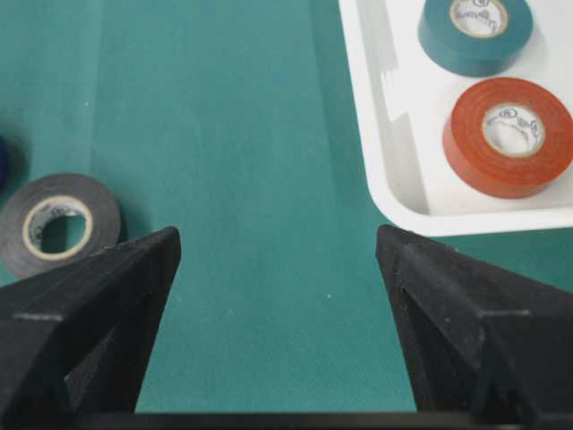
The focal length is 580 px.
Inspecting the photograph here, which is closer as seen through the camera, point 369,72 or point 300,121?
point 369,72

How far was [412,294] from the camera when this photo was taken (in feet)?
0.403

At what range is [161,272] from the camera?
0.460 ft

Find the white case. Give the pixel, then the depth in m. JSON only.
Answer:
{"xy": [395, 134], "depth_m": 0.356}

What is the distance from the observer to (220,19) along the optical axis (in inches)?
15.48

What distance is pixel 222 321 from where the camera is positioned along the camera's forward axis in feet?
1.023

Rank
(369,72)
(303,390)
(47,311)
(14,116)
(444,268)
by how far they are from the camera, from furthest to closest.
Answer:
(14,116) → (369,72) → (303,390) → (444,268) → (47,311)

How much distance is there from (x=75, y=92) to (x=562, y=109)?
0.298 meters

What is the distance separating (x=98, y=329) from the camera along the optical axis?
103mm

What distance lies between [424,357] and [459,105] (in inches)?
9.99

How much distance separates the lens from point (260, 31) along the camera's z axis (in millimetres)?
390

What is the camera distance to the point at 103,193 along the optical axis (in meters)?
0.322

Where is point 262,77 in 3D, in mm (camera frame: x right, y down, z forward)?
(-13, -94, 375)

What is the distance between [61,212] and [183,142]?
0.269 feet

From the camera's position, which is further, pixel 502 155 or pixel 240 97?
pixel 240 97

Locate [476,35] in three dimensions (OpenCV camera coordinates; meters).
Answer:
(0.122, -0.119, 0.366)

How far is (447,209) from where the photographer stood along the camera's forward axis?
0.337 m
